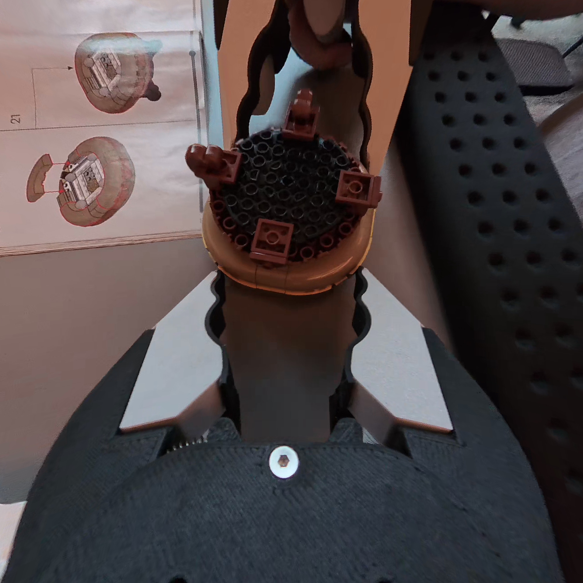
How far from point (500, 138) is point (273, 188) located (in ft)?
0.571

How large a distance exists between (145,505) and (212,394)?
0.087ft

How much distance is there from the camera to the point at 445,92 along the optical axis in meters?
0.182

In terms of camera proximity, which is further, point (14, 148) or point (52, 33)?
point (52, 33)

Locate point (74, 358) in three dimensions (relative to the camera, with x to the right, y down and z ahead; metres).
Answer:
(-0.125, 0.038, 0.141)

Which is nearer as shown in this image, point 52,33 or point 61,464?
point 61,464

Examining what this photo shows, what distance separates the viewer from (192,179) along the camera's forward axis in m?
0.176

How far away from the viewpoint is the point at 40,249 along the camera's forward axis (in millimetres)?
157

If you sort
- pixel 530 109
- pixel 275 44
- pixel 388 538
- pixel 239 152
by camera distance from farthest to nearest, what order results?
pixel 530 109 > pixel 275 44 > pixel 239 152 > pixel 388 538

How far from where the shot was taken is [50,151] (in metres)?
0.177

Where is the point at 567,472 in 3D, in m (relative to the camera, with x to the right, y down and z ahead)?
(0.132, 0.087, 0.118)

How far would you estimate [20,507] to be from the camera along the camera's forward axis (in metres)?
0.105

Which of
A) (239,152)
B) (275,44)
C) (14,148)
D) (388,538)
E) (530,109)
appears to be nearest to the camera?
(388,538)

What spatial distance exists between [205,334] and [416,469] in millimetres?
70

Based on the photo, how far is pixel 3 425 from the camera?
0.130 meters

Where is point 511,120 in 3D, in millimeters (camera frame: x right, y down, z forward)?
(161, -125, 180)

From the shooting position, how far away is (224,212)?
0.397 feet

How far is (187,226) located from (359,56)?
14.3cm

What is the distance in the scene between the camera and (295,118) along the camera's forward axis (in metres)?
0.122

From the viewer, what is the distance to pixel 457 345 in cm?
14.9

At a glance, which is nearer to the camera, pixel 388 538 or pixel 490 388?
pixel 388 538

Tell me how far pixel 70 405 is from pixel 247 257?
0.128m

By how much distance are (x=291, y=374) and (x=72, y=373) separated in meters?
0.125
